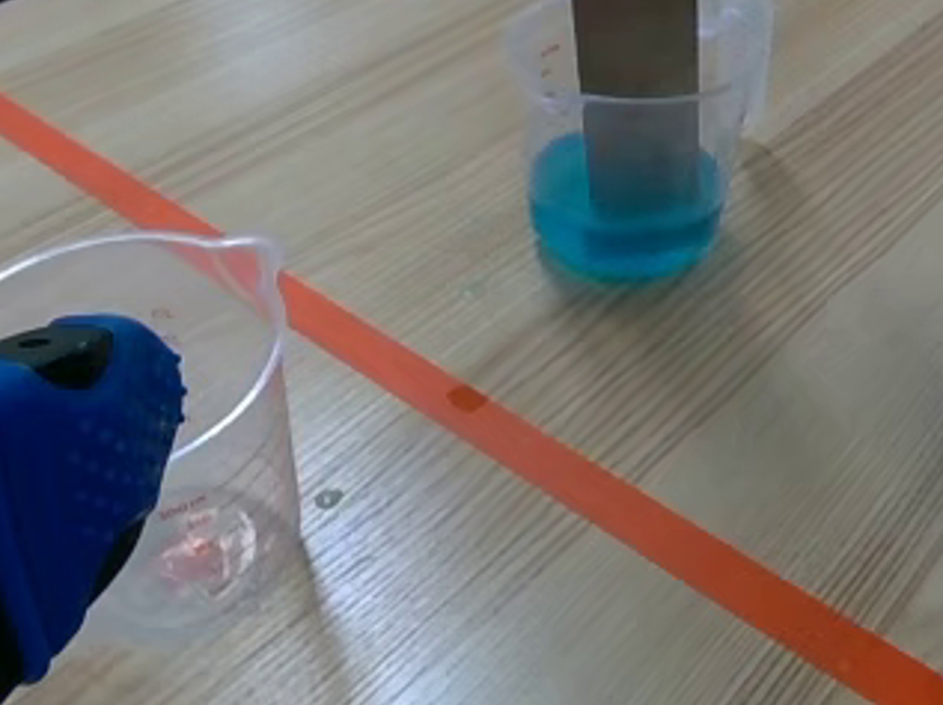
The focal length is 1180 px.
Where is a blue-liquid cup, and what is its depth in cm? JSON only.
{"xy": [632, 218], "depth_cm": 42.2}
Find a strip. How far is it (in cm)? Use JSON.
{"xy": [914, 694], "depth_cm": 31.3}
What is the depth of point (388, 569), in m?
0.345
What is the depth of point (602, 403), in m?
0.398
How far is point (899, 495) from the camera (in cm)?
36.6
